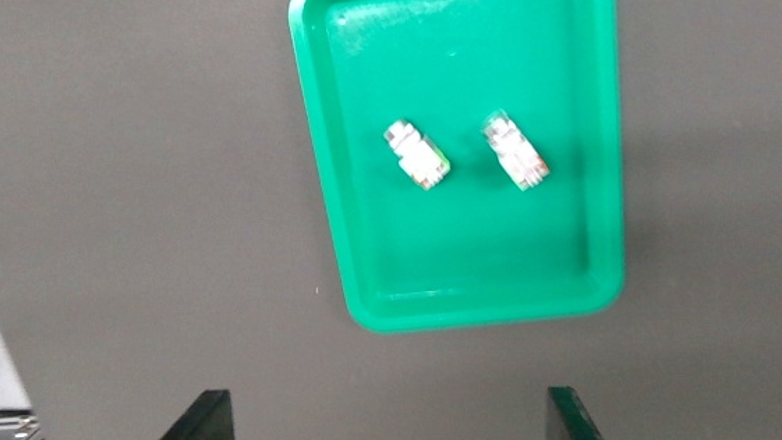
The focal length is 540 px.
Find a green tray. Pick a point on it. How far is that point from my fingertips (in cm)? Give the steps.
Where the fingertips would meet: at (391, 424), depth ≈ 16.4 cm
Green tray: at (438, 41), depth ≈ 47.1 cm
Ahead = object depth − fingertip depth = 47.1 − 16.4 = 30.7 cm
Right of the fingertips ≈ 2.2 cm
Down from the fingertips ≈ -21.9 cm
Distance = √(ahead² + right² + down²) = √(30.7² + 2.2² + (-21.9)²) = 37.8 cm
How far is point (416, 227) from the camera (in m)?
0.53
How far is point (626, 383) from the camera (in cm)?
57.0
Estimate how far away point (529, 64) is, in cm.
47.2
